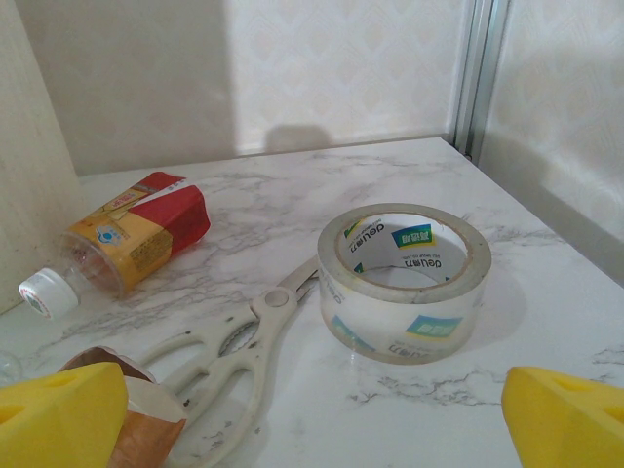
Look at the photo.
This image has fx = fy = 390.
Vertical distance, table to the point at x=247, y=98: 3 in
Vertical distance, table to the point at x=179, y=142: 1 in
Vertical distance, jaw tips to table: 4 in
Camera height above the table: 7 in
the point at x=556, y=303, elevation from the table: 0 in
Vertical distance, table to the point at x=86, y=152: 1 in
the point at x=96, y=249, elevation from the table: 2 in
